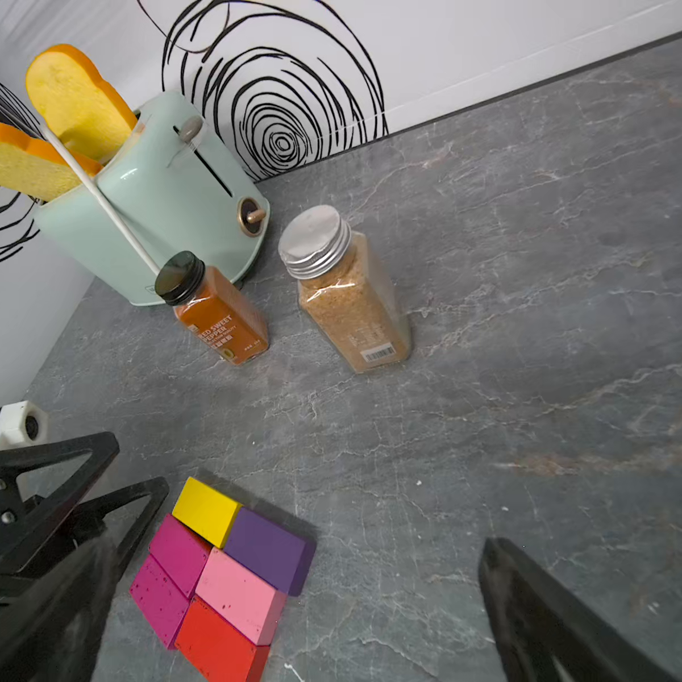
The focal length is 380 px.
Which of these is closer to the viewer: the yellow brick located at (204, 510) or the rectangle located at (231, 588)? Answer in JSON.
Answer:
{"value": "rectangle"}
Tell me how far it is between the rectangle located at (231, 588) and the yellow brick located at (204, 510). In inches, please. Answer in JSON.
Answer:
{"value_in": 2}
